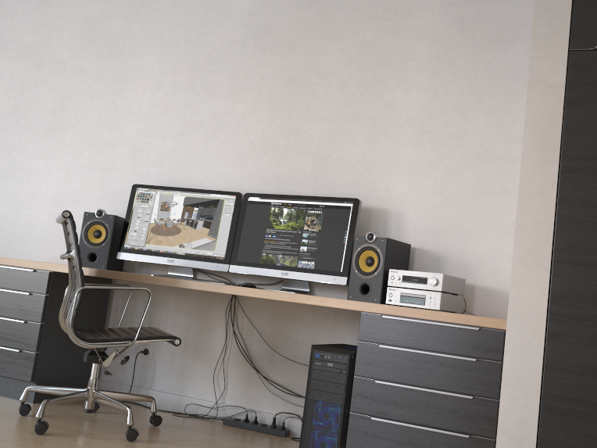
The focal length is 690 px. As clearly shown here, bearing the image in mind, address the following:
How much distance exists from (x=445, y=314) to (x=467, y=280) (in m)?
0.63

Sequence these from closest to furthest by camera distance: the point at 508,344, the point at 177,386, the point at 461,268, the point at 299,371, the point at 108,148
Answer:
1. the point at 508,344
2. the point at 461,268
3. the point at 299,371
4. the point at 177,386
5. the point at 108,148

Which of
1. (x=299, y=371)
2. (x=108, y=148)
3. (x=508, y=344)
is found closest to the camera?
(x=508, y=344)

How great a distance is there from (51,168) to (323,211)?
2.04 meters

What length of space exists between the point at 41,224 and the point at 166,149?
40.8 inches

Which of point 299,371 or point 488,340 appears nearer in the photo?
point 488,340

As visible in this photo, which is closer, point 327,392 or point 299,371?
point 327,392

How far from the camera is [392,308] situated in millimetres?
3022

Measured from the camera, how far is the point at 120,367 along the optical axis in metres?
4.20

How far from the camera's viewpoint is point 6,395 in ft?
12.5

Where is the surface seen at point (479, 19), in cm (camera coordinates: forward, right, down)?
(368, 97, -109)

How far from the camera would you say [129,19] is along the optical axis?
4577mm

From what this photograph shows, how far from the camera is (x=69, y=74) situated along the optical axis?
4699 millimetres

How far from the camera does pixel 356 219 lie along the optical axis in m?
3.60

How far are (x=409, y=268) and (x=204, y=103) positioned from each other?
1642mm

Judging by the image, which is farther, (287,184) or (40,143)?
(40,143)

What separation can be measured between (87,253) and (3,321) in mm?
580

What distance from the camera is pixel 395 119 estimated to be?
3775 mm

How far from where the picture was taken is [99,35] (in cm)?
465

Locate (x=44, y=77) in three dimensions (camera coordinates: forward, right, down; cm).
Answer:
(478, -175, -101)

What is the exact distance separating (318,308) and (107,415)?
4.07ft

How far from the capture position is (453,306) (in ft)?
10.8

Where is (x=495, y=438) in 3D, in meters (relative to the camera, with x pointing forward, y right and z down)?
(2.81, 0.80, 0.86)
